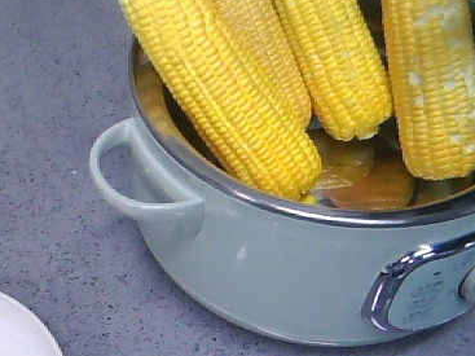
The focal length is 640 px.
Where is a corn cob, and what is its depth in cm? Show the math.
Pixel: (227, 91)
Edge pixels: (180, 103), (253, 52)
Size in the image = sqrt((253 - 180)**2 + (103 - 52)**2) = 89 px
Physical size ~ 5.0 cm
Depth = focal length * physical size / size in the image = 640 * 5.0 / 89 = 36.0 cm
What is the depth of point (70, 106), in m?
0.55
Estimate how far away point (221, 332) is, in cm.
41.4
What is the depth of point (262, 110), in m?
0.36
